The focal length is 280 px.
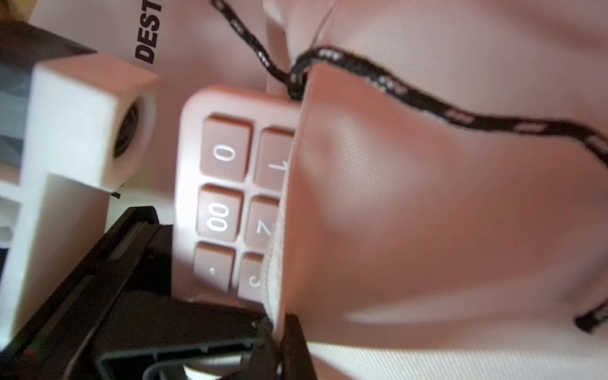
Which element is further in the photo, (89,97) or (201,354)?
(201,354)

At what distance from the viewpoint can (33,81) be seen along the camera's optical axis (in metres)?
0.059

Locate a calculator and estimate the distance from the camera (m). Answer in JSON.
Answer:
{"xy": [222, 187], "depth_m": 0.092}

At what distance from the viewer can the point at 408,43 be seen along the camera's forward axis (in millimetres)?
76

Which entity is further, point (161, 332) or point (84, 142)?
point (161, 332)

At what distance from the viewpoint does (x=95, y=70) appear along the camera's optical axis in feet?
0.227

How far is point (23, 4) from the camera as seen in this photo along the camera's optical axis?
0.255 m

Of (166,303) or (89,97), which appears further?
(166,303)

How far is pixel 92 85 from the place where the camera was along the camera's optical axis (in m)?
0.064

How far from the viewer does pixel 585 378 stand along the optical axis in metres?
0.095

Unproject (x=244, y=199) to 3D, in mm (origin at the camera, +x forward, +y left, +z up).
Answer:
(93, 20, -3)

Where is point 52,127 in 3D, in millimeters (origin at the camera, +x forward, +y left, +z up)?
(64, 63, 15)

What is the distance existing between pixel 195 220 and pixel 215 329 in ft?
0.118

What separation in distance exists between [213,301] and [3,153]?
0.077 m

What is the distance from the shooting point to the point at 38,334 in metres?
0.086

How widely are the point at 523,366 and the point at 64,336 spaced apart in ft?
0.465

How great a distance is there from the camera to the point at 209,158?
0.292ft

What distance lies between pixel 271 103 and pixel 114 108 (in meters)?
0.043
